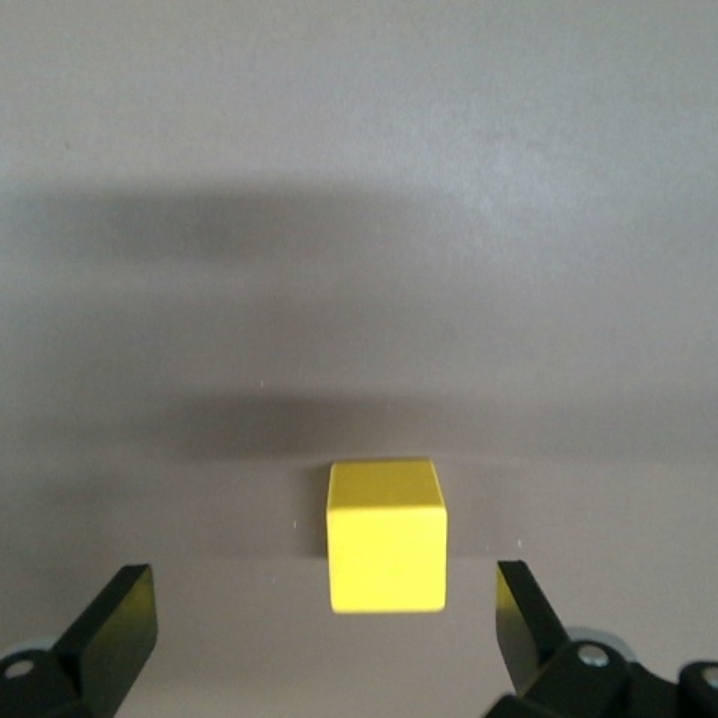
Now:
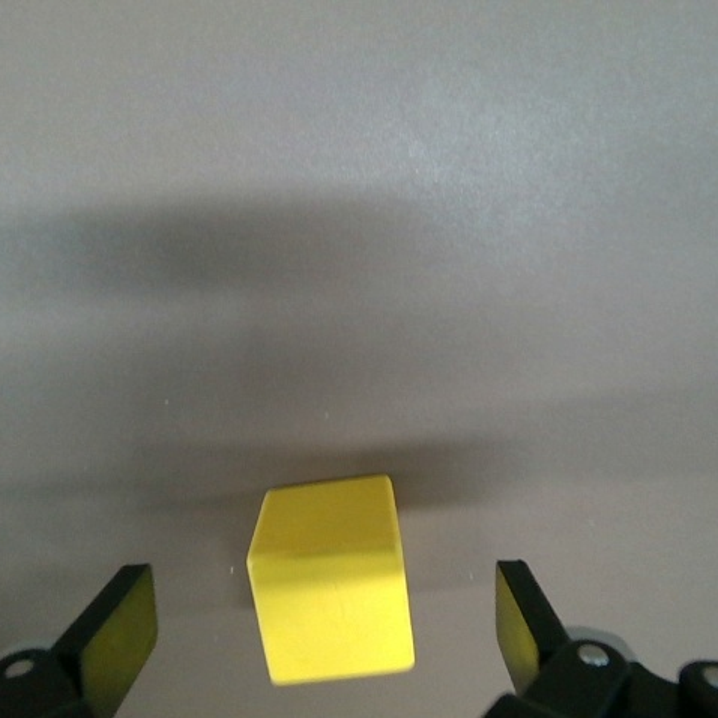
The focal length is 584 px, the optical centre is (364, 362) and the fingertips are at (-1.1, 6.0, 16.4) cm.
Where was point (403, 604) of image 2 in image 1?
[441, 559]
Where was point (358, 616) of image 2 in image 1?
[404, 566]
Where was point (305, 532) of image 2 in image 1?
[368, 497]
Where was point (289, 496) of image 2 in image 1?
[351, 468]
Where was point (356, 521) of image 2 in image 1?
[408, 493]
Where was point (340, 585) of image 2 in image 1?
[394, 539]
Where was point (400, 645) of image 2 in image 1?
[435, 591]
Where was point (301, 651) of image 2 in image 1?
[358, 587]
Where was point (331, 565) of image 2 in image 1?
[389, 524]
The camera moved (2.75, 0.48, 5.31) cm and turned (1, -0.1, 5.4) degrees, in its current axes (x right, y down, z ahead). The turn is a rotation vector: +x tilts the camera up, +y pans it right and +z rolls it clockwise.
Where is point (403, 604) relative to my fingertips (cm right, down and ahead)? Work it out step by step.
In image 1: (441, 559)
Lens distortion: small
With the camera's turn undone = (441, 559) rotated by (-1, 0.1, -5.4) degrees = (461, 562)
Disparity in x = 461 - 403 = 58 px
Pixels from centre = 461 - 364 = 97 px
Depth = (focal length * move right - pixels from centre * move ahead) / disparity = (584 * 2.75 - 97 * 5.31) / 58 = (1606 - 515.07) / 58 = 1090.93 / 58 = 18.8 cm
Right of the camera = (x - centre x) * depth / focal length = (403 - 364) * 18.8 / 584 = 1.3 cm
Down from the camera = (y - centre y) * depth / focal length = (604 - 362) * 18.8 / 584 = 7.8 cm
Offset = (right, down, depth) - fingertips = (1.3, 7.8, 18.8) - (-1.1, 6.0, 16.4) = (2.4, 1.8, 2.4) cm
If I closed now, would that point be between the fingertips? no
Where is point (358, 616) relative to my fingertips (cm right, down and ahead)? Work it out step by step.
In image 1: (404, 566)
Lens distortion: small
With the camera's turn undone = (404, 566) rotated by (-1, 0.1, -5.4) degrees = (425, 573)
Disparity in x = 425 - 358 = 67 px
Pixels from centre = 425 - 364 = 61 px
Depth = (focal length * move right - pixels from centre * move ahead) / disparity = (584 * 2.75 - 61 * 5.31) / 67 = (1606 - 323.91) / 67 = 1282.09 / 67 = 19.1 cm
Right of the camera = (x - centre x) * depth / focal length = (358 - 364) * 19.1 / 584 = -0.2 cm
Down from the camera = (y - centre y) * depth / focal length = (616 - 362) * 19.1 / 584 = 8.3 cm
Offset = (right, down, depth) - fingertips = (-0.2, 8.3, 19.1) - (-1.1, 6.0, 16.4) = (0.9, 2.3, 2.7) cm
If I closed now, would that point be between the fingertips? no
